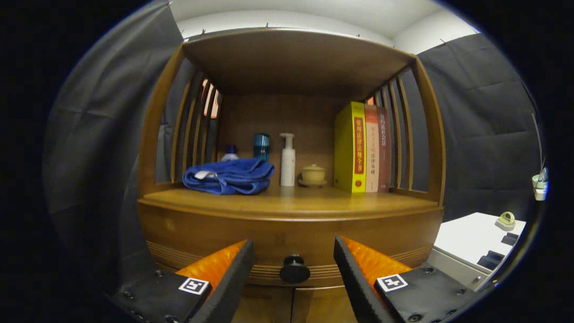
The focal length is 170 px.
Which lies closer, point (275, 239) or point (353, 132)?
point (275, 239)

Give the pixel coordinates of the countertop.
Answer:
(289,201)

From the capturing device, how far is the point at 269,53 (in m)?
0.376

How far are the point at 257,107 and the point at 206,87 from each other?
0.740 feet

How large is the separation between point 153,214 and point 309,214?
0.255 meters

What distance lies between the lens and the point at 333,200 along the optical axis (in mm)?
319

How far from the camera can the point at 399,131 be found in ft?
1.361

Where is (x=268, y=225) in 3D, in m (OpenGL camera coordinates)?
(-0.026, -0.097, -0.219)

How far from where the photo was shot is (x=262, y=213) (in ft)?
0.742

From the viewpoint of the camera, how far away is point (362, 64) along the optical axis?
39.2 cm

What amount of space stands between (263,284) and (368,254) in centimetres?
20.1

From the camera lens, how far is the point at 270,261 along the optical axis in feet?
0.710

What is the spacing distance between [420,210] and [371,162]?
0.234 metres

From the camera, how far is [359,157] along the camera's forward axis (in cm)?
44.8

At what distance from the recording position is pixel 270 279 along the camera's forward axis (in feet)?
0.677

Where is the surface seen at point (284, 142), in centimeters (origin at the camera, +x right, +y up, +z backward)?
(-0.8, 7.8, -63.3)

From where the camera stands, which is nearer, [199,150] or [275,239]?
[275,239]

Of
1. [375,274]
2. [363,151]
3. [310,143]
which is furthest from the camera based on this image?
[310,143]
